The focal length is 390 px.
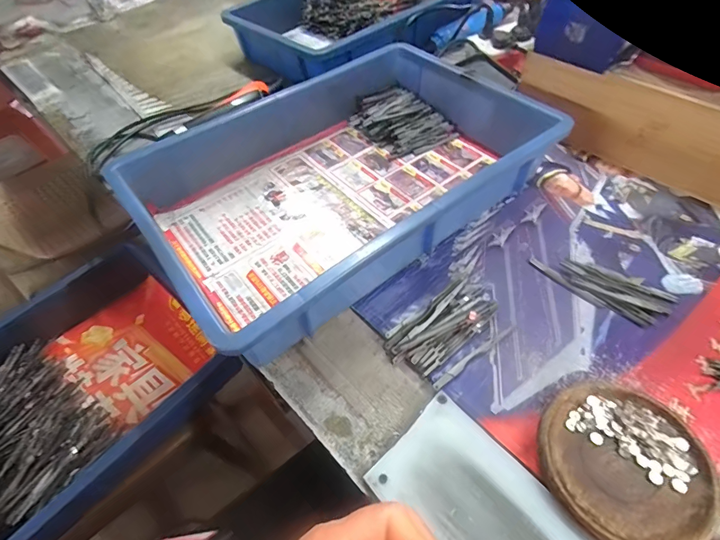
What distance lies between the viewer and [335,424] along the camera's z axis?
1.037ft

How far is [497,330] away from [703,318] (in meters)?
0.190

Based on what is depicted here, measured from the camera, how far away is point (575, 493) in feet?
0.883

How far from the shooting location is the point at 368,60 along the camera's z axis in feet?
1.804

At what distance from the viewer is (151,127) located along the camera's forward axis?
0.604m

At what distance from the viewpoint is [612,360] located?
340 millimetres

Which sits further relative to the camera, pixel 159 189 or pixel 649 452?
pixel 159 189

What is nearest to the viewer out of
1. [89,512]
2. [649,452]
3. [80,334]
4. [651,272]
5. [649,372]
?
[649,452]

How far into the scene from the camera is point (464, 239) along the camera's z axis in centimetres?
43.3

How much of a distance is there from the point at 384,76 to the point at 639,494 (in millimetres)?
563

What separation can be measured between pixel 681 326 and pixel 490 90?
0.333 meters

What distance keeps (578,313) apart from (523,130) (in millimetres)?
223

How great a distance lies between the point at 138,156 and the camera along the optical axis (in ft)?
1.399

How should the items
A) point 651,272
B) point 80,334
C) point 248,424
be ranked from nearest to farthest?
point 651,272, point 80,334, point 248,424

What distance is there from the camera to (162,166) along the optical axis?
459mm

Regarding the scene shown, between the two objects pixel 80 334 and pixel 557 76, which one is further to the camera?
pixel 80 334

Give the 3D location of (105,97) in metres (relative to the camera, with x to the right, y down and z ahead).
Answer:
(-0.440, -0.299, 0.674)

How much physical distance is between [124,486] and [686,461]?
555 millimetres

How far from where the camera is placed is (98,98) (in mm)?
666

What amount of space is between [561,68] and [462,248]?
10.16 inches

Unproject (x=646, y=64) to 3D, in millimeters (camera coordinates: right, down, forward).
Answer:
(327, -234, 444)

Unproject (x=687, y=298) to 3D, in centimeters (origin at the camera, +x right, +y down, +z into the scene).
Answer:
(31.3, 2.8, 37.3)

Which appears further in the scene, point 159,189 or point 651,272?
point 159,189
